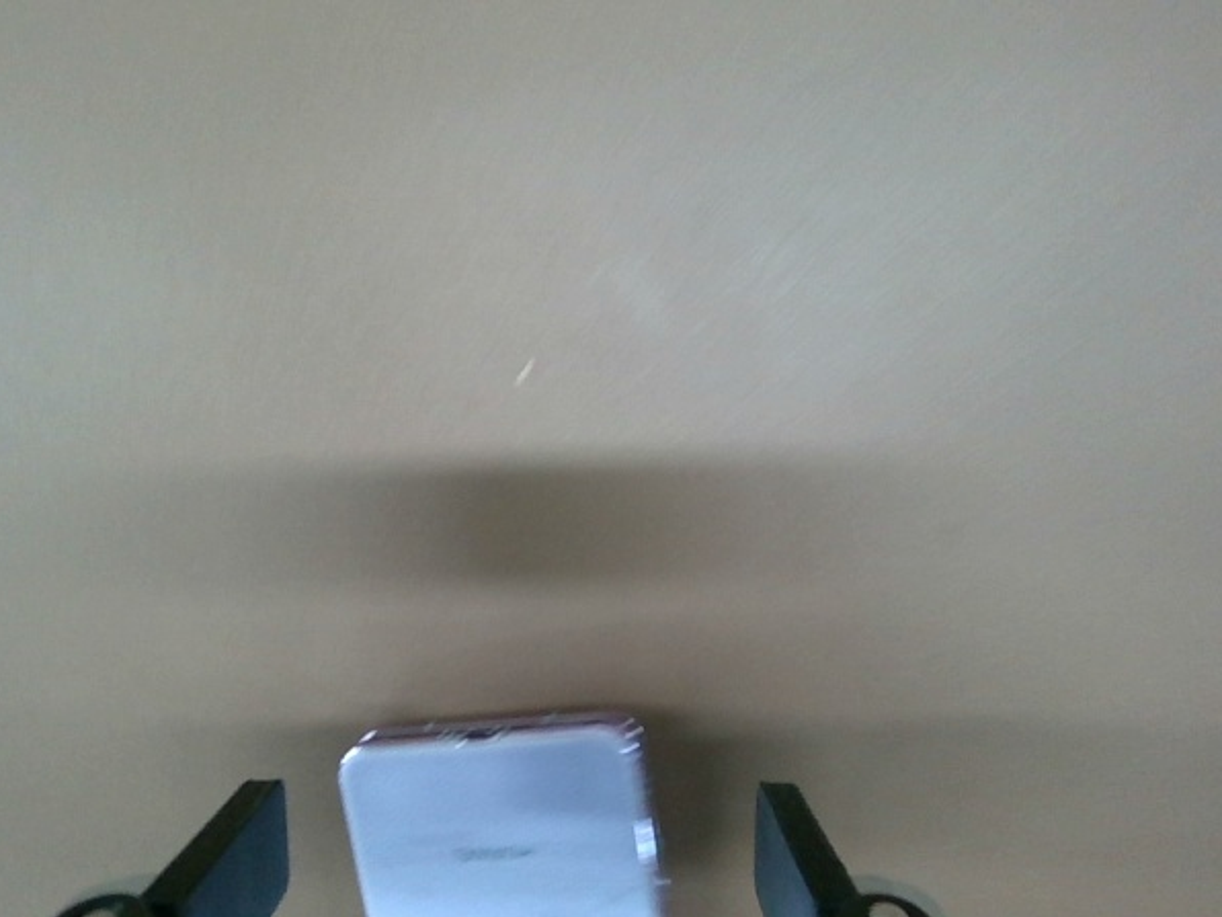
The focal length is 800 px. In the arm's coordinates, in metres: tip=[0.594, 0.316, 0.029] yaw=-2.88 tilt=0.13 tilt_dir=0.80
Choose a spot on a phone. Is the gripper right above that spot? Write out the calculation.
Phone: at (507, 864)
Spot straight below the gripper: (528, 784)
Gap right in the image ≈ -0.005 m
Gap up in the image ≈ -0.020 m
Image right, in the arm's axes = (cos(yaw), sin(yaw)) = (cos(-2.88), sin(-2.88)) = (-0.966, -0.259)
Image up, in the arm's axes = (-sin(yaw), cos(yaw)) = (0.259, -0.966)
Move = gap right × image right + gap up × image up = -0.005 × (-0.966, -0.259) + (-0.020) × (0.259, -0.966) = (0.000, 0.021) m
New position = tip + move = (0.594, 0.316) + (0.000, 0.021) = (0.594, 0.337) m
Distance to move = √(0.000² + 0.021²) = 0.021 m
Lined up (within 0.02 m)? 0.021 ≥ 0.02, so no
